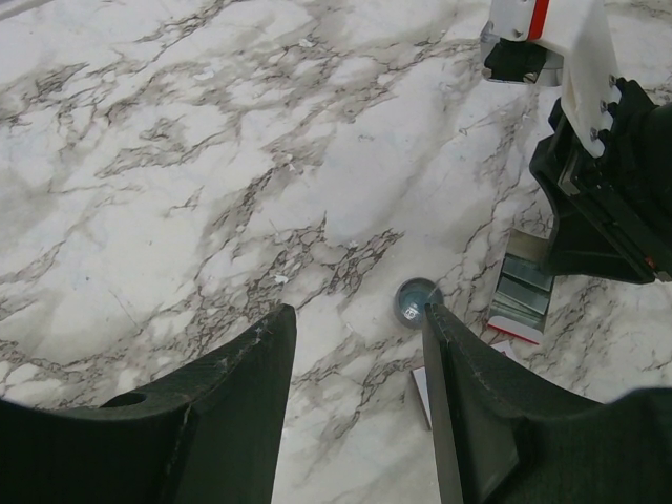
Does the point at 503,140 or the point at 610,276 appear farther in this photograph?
the point at 503,140

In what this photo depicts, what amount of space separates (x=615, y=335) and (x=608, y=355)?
0.016 metres

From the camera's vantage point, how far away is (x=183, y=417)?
0.211 ft

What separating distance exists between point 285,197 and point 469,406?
27.3 cm

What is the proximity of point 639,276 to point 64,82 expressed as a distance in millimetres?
421

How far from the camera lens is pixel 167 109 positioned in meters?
0.360

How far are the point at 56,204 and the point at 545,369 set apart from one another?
35.3 centimetres

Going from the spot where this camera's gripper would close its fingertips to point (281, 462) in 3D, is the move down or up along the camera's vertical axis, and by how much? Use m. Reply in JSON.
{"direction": "down", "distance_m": 0.106}

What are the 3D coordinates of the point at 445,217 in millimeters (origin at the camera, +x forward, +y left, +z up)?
(332, -82, 25)

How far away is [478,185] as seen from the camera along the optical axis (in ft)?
1.119

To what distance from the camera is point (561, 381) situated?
11.48 inches

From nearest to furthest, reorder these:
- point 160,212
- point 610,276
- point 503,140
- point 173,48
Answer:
point 610,276 → point 160,212 → point 503,140 → point 173,48

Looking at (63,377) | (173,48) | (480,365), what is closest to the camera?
(480,365)

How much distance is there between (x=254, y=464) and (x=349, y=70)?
0.339 m

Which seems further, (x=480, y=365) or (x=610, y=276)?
(x=610, y=276)

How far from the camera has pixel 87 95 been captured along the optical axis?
1.190 ft

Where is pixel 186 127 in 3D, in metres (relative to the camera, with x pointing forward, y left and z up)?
(0.354, 0.111, 0.093)

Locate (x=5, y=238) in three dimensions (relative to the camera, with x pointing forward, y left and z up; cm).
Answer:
(32.3, 21.7, 0.9)

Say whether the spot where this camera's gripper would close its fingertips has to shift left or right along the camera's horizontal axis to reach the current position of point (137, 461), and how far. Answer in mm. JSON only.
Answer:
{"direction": "left", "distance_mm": 31}

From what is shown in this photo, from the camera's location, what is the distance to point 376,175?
34.2 centimetres

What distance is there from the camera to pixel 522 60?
0.623 feet

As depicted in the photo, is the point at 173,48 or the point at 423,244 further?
the point at 173,48

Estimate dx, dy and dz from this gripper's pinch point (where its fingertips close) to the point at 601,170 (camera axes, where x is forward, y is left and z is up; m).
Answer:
(0.041, -0.109, 0.057)

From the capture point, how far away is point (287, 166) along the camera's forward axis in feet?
1.128

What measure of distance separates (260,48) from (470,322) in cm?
27.5

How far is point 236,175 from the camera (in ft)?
1.119

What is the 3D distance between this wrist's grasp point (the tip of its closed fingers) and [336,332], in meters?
0.157
